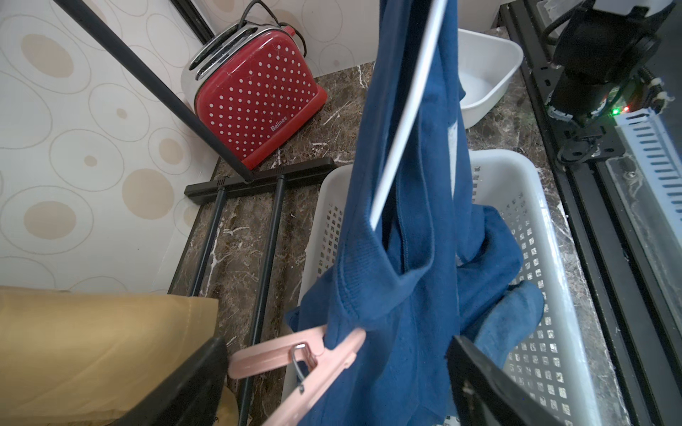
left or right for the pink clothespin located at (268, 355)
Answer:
left
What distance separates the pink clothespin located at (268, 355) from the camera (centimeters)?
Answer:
The depth is 10.0 centimeters.
